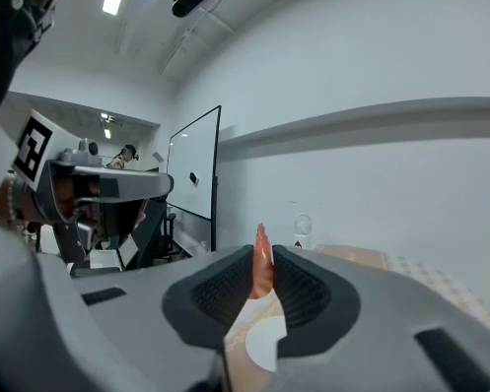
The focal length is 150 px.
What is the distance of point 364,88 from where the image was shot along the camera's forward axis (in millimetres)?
457

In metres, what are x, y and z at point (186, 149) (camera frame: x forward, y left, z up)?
(1.422, 0.596, 0.458)

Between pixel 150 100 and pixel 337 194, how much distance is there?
3193 mm

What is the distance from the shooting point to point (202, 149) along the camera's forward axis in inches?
46.37

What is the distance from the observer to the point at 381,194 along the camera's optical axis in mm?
564

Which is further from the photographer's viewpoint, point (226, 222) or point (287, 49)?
point (226, 222)

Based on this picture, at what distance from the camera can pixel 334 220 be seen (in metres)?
0.76

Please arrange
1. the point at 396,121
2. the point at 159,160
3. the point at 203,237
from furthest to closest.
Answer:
1. the point at 159,160
2. the point at 203,237
3. the point at 396,121

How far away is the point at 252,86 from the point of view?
981 millimetres

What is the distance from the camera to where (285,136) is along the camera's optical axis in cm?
96.2

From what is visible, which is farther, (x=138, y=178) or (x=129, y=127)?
(x=129, y=127)

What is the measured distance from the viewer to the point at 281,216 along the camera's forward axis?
3.341 feet

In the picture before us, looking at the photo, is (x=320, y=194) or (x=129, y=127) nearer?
(x=320, y=194)

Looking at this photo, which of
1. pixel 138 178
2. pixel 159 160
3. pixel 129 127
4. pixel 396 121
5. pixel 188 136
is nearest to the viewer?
pixel 138 178

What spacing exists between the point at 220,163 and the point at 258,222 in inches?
29.24

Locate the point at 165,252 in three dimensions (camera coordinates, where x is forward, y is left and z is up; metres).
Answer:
(1.381, 0.782, -0.555)

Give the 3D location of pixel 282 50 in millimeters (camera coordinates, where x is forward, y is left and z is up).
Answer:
(764, -249, 1065)

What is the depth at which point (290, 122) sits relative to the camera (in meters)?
0.77

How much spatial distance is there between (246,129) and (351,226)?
937 mm

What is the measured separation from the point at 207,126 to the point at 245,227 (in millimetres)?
901

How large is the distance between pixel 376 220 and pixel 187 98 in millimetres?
2673

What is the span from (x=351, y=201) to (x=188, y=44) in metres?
2.78

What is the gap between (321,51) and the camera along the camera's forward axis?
0.57 meters
